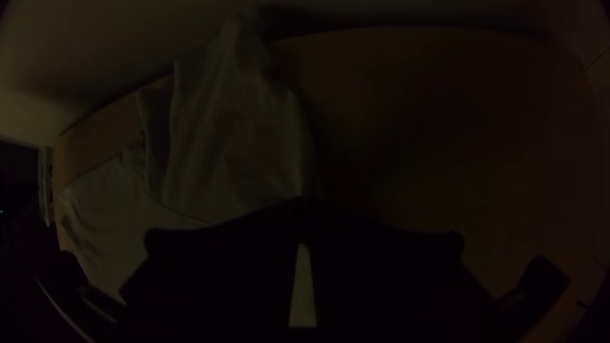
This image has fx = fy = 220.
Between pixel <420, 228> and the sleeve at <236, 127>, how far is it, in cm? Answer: 12.6 centimeters
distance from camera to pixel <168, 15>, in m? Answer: 0.136 meters
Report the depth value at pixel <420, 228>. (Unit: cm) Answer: 10.9 centimeters
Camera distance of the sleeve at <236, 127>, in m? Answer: 0.128 meters
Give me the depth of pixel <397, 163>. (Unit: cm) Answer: 11.8 centimeters
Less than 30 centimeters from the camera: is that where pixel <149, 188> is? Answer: yes
